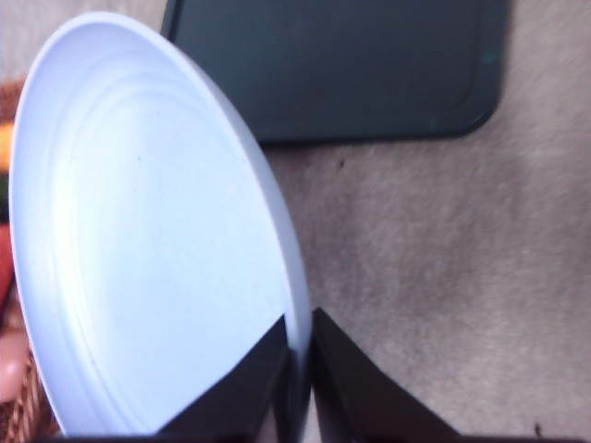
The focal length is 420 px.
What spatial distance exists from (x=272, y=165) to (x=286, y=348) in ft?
0.641

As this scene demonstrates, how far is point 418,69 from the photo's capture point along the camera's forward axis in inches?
9.26

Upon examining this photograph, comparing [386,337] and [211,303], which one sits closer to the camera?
[211,303]

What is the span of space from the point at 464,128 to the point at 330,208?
0.279ft

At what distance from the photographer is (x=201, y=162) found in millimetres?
145

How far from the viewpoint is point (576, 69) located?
0.200 metres

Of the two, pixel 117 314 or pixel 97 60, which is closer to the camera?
pixel 97 60

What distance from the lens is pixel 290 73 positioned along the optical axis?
28.1cm

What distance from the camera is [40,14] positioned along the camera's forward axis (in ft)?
1.637

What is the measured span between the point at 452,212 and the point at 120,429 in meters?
0.192

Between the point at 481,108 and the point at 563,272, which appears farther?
the point at 481,108

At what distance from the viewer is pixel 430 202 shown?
8.75 inches

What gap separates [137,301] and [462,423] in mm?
160

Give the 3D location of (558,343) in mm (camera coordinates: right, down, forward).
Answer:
(115, 53, 182)

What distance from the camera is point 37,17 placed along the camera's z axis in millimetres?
502

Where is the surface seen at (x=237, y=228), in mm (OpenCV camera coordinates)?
(-19, 2, 137)

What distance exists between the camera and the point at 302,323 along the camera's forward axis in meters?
0.097

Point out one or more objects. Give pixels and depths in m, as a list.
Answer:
- plate (147, 232): 0.182 m
